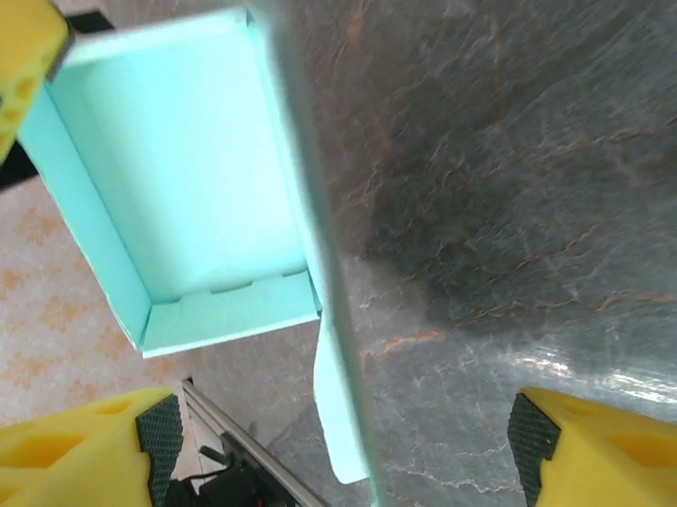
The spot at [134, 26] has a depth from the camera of 532 mm.
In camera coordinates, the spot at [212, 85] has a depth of 178 mm.
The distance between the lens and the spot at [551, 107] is 148 mm.
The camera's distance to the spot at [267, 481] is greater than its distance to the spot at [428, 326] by 252 mm.
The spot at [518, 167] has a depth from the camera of 163 mm.
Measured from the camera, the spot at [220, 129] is 190 mm away.
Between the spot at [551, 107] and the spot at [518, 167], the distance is 25 mm.
